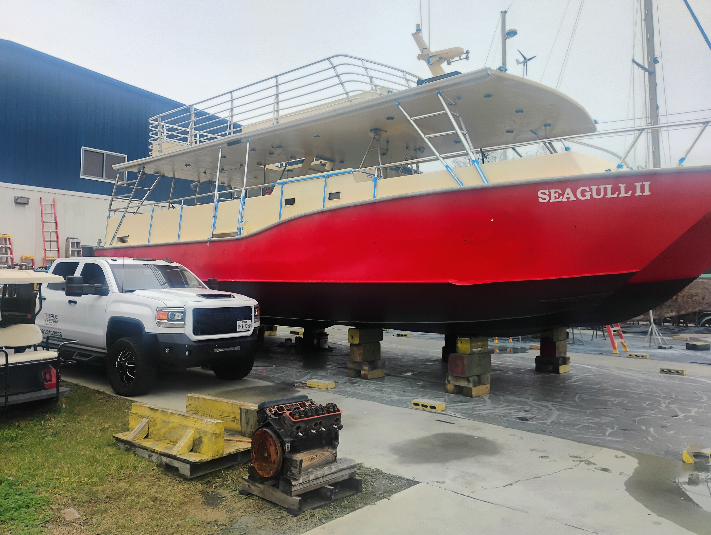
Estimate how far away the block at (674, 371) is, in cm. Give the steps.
Endpoints: (659, 370), (686, 372)
Real size ≈ 50.2 cm
Size in pixels = √((686 − 659)² + (372 − 370)²) = 27 px
Focal length ≈ 580 px
Depth = focal length × real size ÷ size in pixels = 580 × 50.2 ÷ 27 = 1078.4 cm
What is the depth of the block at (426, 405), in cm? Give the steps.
Endpoints: (410, 402), (445, 407)
Real size ≈ 46.7 cm
Size in pixels = √((445 − 410)² + (407 − 402)²) = 35 px
Depth = focal length × real size ÷ size in pixels = 580 × 46.7 ÷ 35 = 773.9 cm
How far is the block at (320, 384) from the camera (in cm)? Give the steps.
Endpoints: (306, 382), (334, 385)
Real size ≈ 45.2 cm
Size in pixels = √((334 − 306)² + (385 − 382)²) = 28 px
Depth = focal length × real size ÷ size in pixels = 580 × 45.2 ÷ 28 = 936.3 cm
